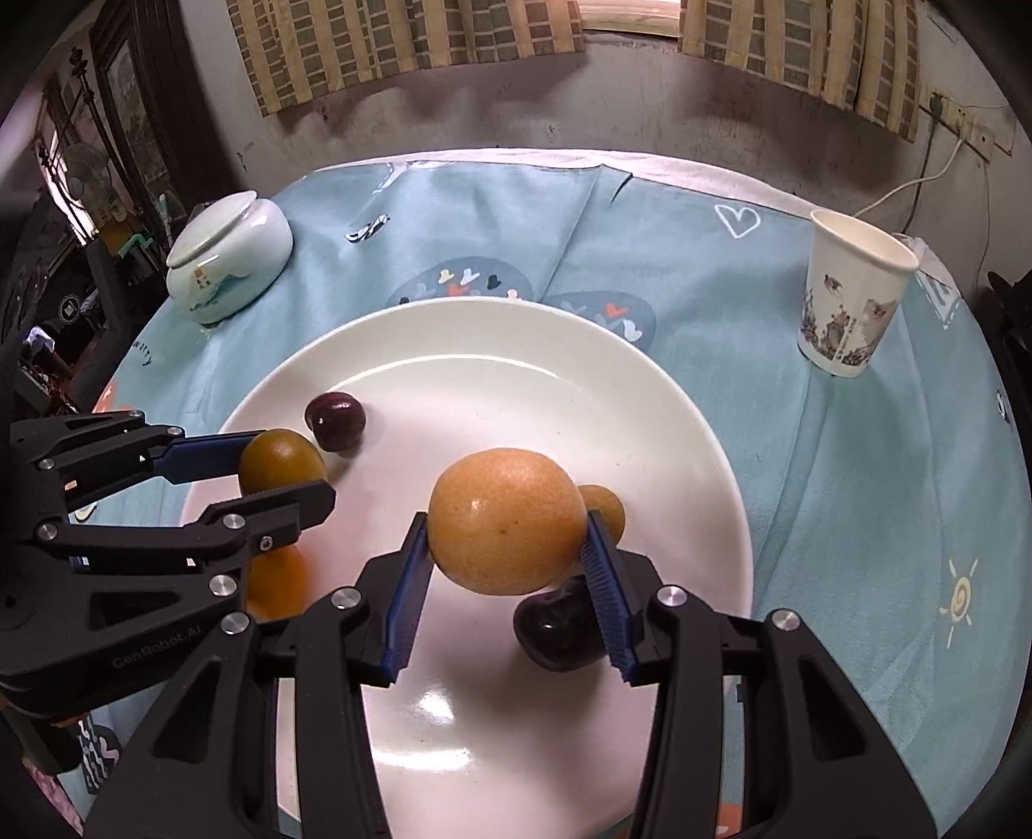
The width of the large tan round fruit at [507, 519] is 0.043 metres.
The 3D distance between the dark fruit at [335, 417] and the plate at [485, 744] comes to 0.158 metres.
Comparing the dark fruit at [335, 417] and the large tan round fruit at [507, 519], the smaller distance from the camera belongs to the large tan round fruit.
